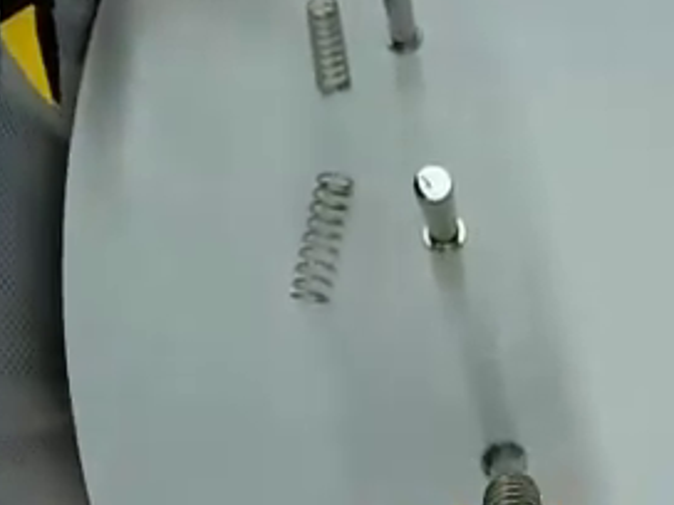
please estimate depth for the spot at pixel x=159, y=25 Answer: Its depth is about 11.1 in.
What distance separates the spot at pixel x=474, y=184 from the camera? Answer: The depth is 8.2 in.
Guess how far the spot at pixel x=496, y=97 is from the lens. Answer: Roughly 8.5 in from the viewpoint.
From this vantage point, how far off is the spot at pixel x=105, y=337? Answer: Depth: 9.4 in.
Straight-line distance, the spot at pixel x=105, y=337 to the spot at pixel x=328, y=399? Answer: It's about 4.7 in.
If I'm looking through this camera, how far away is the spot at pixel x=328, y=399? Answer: That's 8.0 in.
